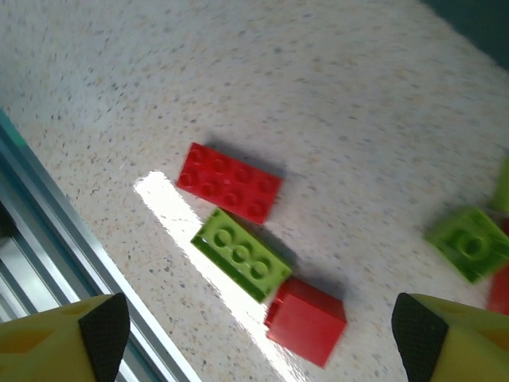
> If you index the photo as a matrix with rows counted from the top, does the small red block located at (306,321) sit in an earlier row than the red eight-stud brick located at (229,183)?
No
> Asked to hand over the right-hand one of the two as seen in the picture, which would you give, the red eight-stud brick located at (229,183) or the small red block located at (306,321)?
The small red block
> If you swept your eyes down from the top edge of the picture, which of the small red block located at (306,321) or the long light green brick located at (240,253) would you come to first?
The long light green brick
